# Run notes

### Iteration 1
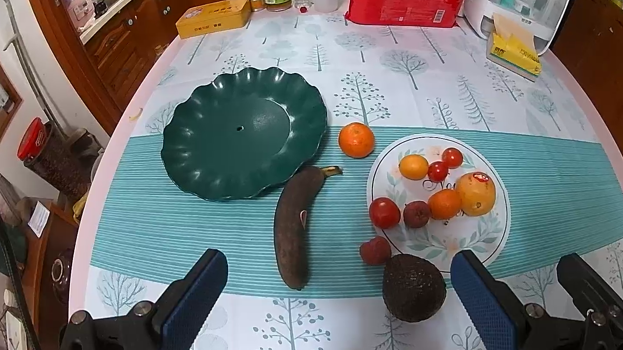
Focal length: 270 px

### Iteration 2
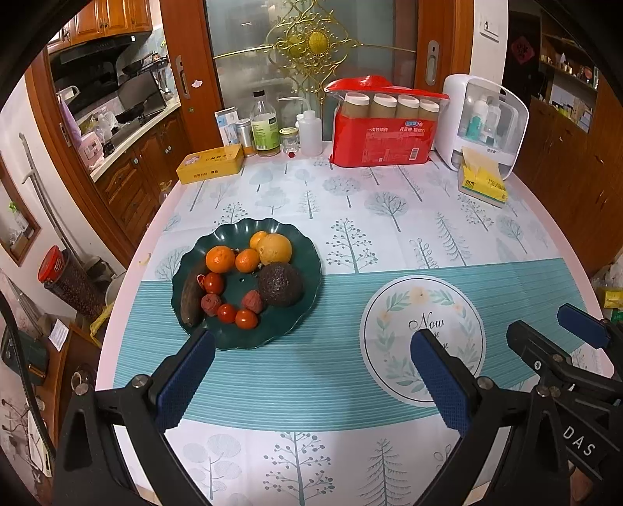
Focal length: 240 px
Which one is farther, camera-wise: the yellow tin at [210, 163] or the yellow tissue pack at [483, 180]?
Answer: The yellow tin, by depth.
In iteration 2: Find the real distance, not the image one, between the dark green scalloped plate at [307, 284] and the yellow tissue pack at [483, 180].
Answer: About 49.8 cm.
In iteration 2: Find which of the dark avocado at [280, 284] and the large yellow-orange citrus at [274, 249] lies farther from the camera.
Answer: I'd go with the large yellow-orange citrus.
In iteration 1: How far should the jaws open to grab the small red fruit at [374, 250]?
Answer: 3.1 cm wide.
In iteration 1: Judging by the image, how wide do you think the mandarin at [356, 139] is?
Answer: Roughly 4.6 cm.
